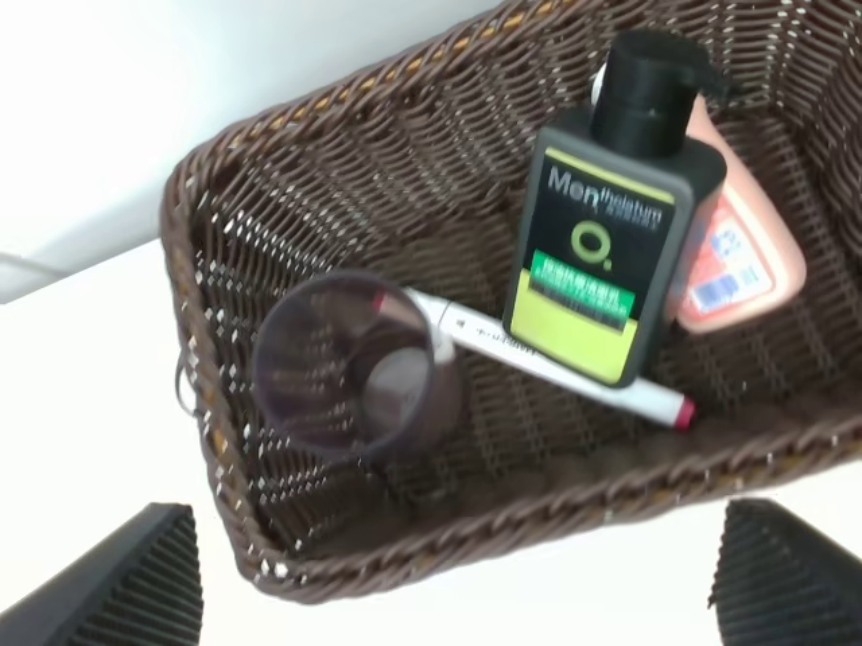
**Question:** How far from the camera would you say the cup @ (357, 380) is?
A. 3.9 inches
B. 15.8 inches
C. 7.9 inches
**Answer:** B. 15.8 inches

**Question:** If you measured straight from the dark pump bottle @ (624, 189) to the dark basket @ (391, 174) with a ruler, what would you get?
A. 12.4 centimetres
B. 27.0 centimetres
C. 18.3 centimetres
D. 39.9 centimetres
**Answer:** A. 12.4 centimetres

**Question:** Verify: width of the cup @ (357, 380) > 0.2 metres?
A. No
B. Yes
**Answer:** A. No

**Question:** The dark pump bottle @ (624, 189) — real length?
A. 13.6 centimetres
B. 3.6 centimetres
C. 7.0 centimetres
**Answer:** A. 13.6 centimetres

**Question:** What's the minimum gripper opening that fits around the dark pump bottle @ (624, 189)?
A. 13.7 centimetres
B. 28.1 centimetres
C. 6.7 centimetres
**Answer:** C. 6.7 centimetres

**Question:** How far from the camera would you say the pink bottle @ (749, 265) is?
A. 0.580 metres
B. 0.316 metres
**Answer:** B. 0.316 metres

